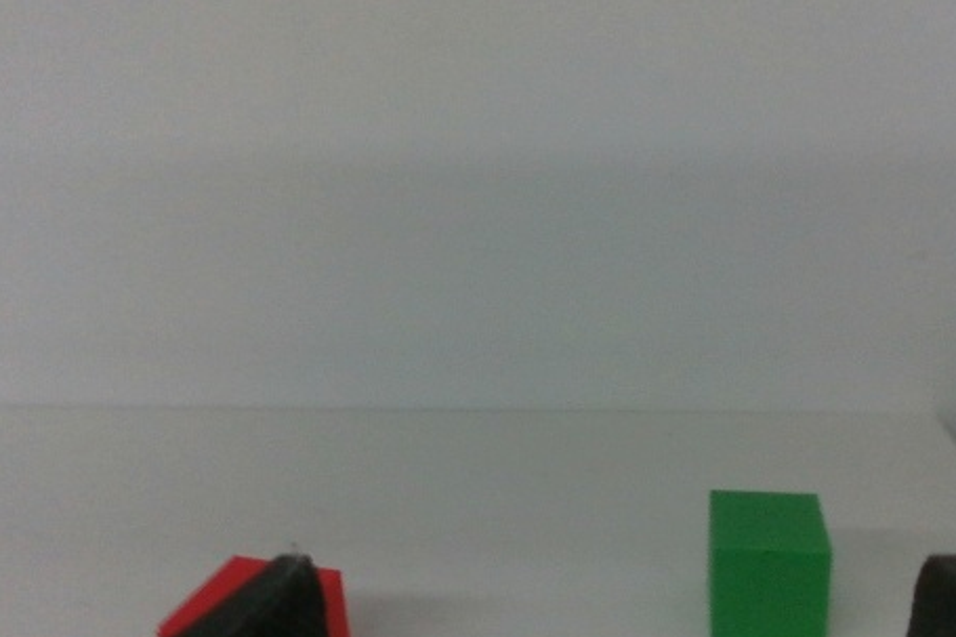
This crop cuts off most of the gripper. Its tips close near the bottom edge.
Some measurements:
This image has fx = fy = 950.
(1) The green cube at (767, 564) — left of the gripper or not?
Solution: no
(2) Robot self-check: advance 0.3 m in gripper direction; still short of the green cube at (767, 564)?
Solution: no
